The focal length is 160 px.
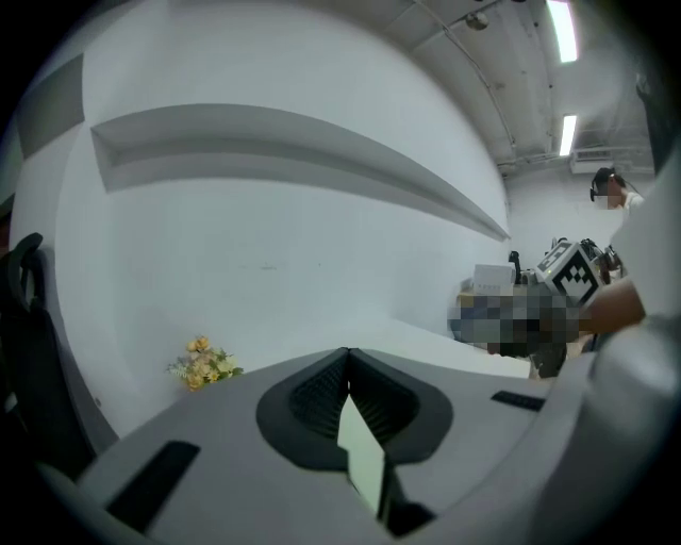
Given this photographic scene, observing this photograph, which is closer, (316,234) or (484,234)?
(316,234)

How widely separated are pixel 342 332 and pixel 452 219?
1.209m

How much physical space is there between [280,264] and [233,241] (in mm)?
160

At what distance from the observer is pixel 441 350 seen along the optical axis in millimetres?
447

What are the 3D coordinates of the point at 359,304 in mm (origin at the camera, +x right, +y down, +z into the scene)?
(70, 140, 661)

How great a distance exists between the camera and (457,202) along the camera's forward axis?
105.5 cm

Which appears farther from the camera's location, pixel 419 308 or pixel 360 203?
pixel 419 308

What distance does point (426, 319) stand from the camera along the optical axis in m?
0.955

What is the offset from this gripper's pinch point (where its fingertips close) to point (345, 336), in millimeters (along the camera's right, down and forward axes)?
(4, 216, 524)

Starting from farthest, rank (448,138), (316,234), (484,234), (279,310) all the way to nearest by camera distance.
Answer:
1. (484,234)
2. (448,138)
3. (316,234)
4. (279,310)

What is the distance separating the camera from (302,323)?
541mm

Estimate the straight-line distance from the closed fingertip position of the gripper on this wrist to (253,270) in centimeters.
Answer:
44.5

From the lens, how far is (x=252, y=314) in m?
0.455

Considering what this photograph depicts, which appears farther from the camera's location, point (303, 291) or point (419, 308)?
point (419, 308)

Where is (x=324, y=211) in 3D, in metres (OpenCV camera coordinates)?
(-0.067, -0.220, 0.560)

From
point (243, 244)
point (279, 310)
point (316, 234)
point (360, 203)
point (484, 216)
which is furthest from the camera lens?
point (484, 216)

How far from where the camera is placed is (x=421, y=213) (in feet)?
2.856

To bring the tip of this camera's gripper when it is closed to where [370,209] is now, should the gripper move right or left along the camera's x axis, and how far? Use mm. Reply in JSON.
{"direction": "right", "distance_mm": 116}

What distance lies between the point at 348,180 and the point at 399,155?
0.236 metres

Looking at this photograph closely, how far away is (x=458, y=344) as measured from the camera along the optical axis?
1.515 ft

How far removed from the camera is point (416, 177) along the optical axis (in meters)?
0.725

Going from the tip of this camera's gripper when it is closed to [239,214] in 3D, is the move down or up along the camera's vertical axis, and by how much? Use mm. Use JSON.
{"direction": "up", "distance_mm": 225}

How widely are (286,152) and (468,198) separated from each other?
1212mm

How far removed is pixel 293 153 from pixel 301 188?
139 mm

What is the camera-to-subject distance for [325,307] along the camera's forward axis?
22.93 inches

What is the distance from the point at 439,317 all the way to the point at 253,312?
1190mm

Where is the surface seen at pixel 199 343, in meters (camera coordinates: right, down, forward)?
(-0.369, 0.186, 0.313)
